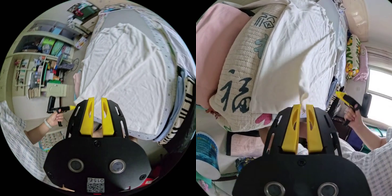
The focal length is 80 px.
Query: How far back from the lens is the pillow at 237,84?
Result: Approx. 5.6 inches.
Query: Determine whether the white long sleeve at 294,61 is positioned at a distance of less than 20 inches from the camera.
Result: Yes.
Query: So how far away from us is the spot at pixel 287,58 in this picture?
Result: Approx. 8.2 inches.
